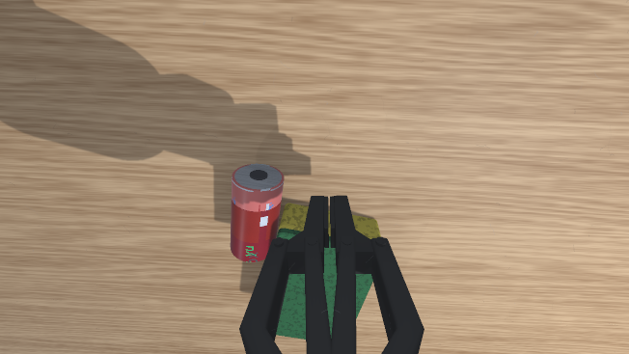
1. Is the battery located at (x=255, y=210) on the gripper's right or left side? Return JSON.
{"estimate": "left"}
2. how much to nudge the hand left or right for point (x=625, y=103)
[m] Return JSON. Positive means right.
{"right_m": 0.181}
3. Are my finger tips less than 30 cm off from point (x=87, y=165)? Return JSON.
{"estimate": true}
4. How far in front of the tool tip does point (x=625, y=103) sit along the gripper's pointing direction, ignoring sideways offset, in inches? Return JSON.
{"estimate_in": 1.2}
